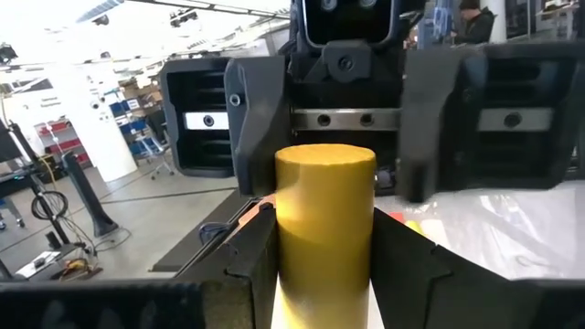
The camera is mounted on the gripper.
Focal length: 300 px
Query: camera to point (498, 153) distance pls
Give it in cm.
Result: 12.0 centimeters
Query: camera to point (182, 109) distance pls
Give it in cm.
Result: 14.4 centimeters
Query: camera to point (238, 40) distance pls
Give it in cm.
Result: 515.6 centimeters
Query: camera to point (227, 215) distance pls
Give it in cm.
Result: 316.1 centimeters
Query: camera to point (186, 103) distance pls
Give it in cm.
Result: 14.3 centimeters
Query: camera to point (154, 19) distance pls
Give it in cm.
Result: 485.2 centimeters
